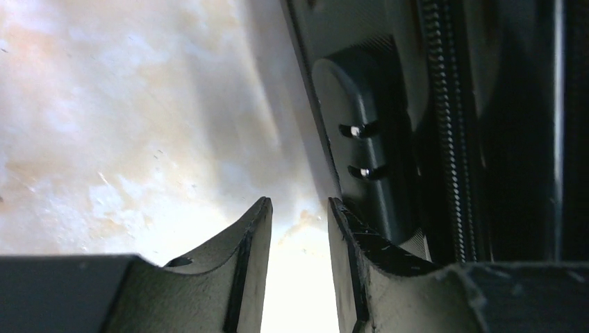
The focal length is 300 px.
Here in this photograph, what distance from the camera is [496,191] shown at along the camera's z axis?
0.306ft

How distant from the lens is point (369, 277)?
70 millimetres

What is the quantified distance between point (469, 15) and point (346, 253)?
0.241 ft

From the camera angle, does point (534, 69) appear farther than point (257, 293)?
No

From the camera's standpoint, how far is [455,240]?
112 mm

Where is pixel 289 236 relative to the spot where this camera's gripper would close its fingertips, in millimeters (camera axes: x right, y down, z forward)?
(-6, 26, 44)

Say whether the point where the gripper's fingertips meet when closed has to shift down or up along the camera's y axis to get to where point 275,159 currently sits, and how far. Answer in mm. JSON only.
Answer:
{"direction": "up", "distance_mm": 24}

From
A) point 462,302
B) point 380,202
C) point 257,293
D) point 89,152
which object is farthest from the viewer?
point 89,152

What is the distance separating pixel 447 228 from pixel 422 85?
0.056 meters

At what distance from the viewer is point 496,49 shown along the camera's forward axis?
7.6 centimetres

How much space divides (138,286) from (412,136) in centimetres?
9.8

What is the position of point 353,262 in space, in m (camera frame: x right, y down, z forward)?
(0.015, 0.027, 0.086)

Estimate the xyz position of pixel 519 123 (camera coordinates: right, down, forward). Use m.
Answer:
(0.060, -0.012, 0.081)

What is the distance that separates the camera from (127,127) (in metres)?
0.146

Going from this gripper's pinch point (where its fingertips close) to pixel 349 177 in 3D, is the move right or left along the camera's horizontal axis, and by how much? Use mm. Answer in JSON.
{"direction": "right", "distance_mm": 21}

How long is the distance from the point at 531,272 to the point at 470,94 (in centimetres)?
6.5

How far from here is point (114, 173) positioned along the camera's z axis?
0.147 m

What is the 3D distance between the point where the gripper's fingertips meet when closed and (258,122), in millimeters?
56

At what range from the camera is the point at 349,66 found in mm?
108

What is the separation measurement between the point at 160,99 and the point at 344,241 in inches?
4.55

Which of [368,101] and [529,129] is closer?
[529,129]

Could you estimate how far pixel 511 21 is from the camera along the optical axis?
0.232ft

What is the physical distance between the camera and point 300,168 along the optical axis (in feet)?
0.617

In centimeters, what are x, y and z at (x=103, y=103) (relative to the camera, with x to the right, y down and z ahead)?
(-9.3, -3.0, 14.1)

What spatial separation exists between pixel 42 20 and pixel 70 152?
5.7 centimetres

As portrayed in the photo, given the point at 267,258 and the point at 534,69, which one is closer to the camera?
the point at 534,69

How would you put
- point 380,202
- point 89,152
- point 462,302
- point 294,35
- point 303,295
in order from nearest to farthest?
point 462,302 → point 380,202 → point 89,152 → point 294,35 → point 303,295
